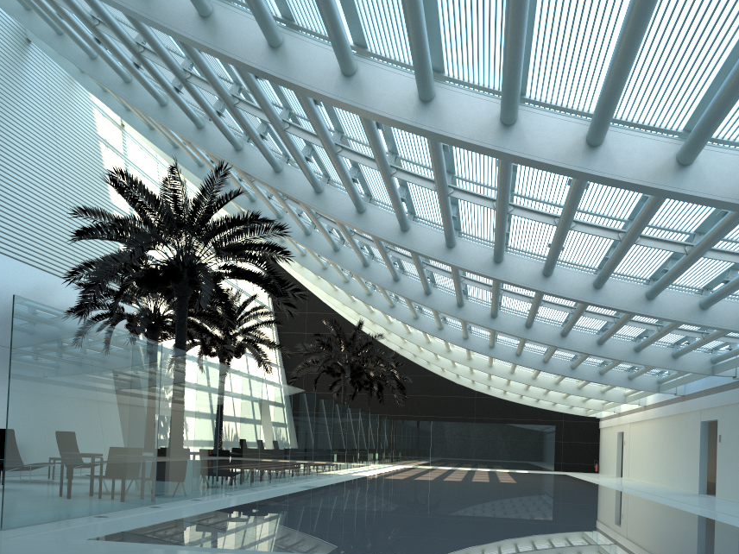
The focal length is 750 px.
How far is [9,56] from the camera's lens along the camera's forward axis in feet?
76.1

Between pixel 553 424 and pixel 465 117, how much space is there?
3738cm

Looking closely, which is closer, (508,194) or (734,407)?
(508,194)

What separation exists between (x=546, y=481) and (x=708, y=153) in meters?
22.3

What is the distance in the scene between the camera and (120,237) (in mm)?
16504

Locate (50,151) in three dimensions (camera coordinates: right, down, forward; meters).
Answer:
(-9.73, -3.74, 24.07)

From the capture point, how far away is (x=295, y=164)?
16087mm

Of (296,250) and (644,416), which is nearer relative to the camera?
(296,250)

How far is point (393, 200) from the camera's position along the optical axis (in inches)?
526

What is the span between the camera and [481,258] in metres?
14.7

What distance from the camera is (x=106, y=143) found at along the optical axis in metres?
28.5

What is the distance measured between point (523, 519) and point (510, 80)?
7.49m

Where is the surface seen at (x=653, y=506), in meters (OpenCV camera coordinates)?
(6.64, 5.29, 16.96)

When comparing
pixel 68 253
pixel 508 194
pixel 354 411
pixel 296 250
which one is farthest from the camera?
pixel 354 411

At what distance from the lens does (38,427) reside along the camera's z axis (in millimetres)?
8800

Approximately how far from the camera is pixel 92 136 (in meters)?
27.4

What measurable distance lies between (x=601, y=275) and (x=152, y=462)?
829cm

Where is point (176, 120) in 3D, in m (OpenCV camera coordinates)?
(-3.97, -3.14, 16.34)

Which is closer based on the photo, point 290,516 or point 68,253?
point 290,516

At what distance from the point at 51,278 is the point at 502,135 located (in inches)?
671

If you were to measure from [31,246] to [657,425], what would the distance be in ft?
75.1

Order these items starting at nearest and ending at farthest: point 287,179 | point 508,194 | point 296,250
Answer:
point 508,194 < point 287,179 < point 296,250

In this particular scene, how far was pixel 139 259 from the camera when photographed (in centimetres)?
1642
